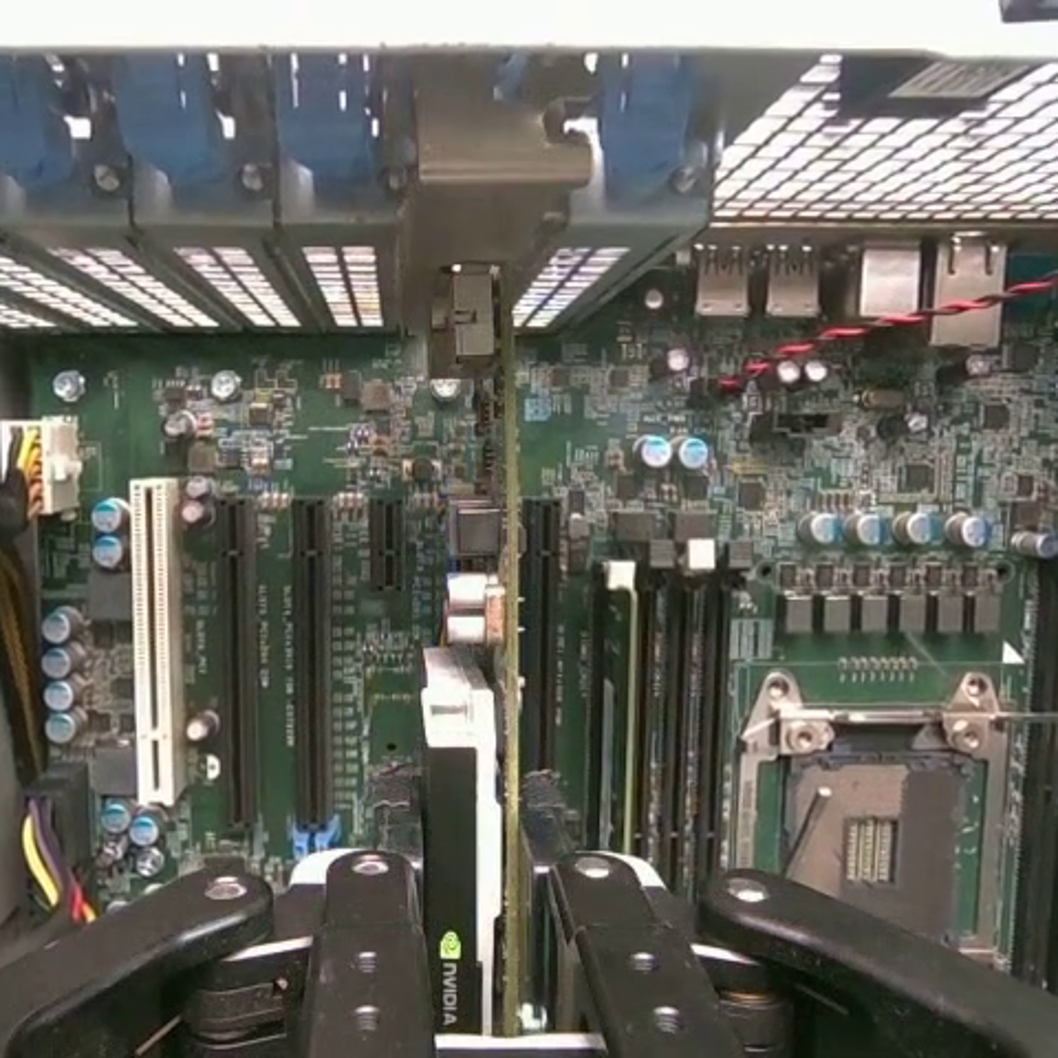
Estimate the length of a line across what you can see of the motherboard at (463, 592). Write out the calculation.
True size ≈ 27.6 cm
Edges: (39, 564), (1035, 631)
Apparent size = √((1035 − 39)² + (631 − 564)²) = 998 px
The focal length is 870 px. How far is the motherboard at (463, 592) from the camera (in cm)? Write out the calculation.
Distance from the camera = focal length × true size / apparent size = 870 × 27.6 / 998 = 24.1 cm
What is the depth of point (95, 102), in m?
0.12
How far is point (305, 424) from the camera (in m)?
0.23
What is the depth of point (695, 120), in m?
0.12
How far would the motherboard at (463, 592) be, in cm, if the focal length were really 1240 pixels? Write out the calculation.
Distance from the camera = focal length × true size / apparent size = 1240 × 27.6 / 998 = 34.3 cm
